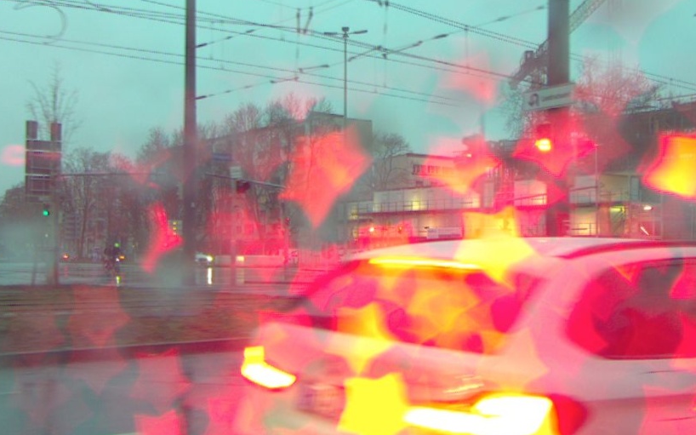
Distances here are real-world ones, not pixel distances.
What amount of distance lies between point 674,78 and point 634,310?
46.6 ft

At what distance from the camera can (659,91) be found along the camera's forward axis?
659 inches

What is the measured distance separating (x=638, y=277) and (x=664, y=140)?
13927 mm

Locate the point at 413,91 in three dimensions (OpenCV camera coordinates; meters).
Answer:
(1.25, -2.47, 17.79)

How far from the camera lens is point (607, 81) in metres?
16.9

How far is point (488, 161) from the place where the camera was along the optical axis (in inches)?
697

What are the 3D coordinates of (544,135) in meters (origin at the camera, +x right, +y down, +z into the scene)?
(3.69, -1.53, 17.35)

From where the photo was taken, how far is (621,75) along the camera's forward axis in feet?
55.7

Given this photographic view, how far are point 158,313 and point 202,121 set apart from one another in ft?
43.2

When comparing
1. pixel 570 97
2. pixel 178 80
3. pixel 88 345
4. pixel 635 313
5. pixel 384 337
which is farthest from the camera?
pixel 178 80

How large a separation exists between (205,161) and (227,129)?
1.10m

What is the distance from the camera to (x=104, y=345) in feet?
30.6

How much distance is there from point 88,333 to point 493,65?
34.8ft

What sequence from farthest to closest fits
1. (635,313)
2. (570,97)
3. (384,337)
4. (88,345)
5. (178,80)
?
(178,80), (570,97), (88,345), (635,313), (384,337)

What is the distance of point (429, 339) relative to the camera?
3.20 metres

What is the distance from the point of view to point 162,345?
989cm

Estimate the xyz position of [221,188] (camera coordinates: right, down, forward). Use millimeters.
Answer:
(-3792, -828, 24713)

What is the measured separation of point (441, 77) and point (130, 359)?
10284 mm

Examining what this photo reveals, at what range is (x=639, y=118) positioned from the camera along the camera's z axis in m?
16.8

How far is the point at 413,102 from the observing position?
58.0 ft

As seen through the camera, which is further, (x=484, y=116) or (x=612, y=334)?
(x=484, y=116)

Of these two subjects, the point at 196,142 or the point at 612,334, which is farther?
the point at 196,142
